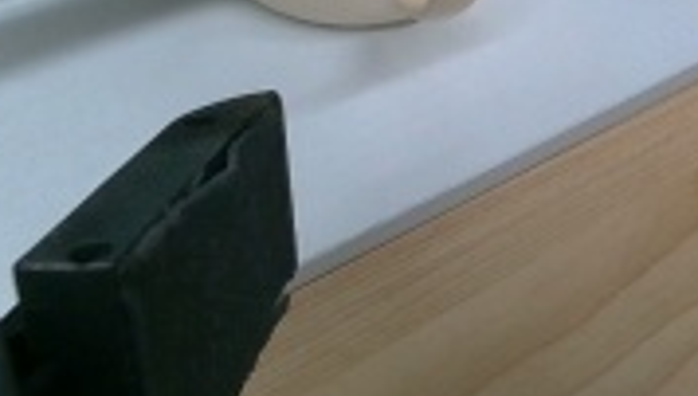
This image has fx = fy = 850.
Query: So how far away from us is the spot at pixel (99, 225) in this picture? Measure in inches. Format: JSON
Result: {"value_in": 3.0}
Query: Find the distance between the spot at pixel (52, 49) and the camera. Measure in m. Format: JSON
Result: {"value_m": 0.224}
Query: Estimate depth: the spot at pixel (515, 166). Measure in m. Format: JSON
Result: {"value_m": 0.203}
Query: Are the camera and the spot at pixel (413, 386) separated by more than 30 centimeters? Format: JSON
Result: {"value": false}
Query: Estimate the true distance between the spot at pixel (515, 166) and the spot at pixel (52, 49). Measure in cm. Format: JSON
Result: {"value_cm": 11.7}
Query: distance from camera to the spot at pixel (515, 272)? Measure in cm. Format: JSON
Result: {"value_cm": 20.1}
